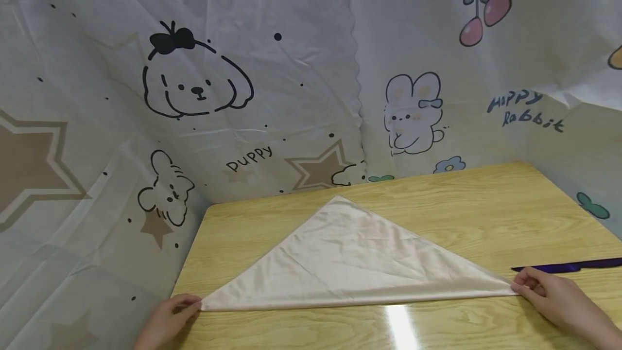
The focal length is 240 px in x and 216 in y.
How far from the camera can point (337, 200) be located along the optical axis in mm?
720

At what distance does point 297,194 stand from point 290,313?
14.64 inches

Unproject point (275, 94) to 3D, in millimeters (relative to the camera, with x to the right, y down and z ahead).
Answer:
(-90, -194, 527)

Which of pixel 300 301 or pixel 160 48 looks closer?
pixel 160 48

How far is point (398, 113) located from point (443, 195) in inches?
11.15

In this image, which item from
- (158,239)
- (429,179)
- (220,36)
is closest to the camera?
(220,36)

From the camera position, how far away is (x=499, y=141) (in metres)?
0.654

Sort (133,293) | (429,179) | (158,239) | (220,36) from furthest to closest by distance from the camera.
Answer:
(429,179) → (158,239) → (133,293) → (220,36)

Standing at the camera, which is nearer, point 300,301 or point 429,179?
point 300,301

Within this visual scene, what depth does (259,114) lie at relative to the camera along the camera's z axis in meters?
0.558

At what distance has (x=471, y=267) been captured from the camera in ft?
1.668

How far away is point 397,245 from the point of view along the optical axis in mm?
578

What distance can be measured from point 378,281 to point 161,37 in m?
0.677

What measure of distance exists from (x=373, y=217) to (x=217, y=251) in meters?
0.435

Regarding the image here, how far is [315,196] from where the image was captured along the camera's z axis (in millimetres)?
761

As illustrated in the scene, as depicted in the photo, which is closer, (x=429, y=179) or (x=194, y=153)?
(x=194, y=153)

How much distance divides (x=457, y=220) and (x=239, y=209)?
618mm

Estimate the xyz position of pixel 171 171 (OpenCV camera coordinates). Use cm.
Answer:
(-42.0, -1.2, 69.9)

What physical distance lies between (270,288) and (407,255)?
32.4 cm

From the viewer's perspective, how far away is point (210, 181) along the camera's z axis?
72.3cm

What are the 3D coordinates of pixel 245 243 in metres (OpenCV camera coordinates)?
(-0.194, 0.206, 0.660)

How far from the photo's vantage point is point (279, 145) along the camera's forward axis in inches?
24.70

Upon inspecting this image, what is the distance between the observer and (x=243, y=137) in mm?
603
